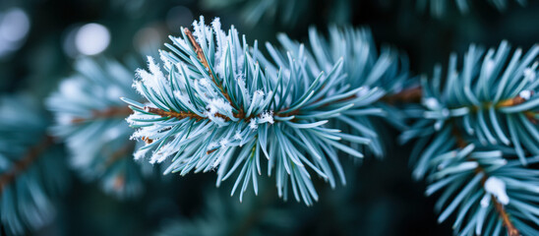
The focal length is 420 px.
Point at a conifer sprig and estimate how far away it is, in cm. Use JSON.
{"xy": [244, 112], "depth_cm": 15.1}
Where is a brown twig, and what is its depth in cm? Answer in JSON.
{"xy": [207, 65], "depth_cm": 14.7}
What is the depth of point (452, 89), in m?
0.190
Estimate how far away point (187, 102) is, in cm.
14.1
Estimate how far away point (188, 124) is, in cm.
14.5
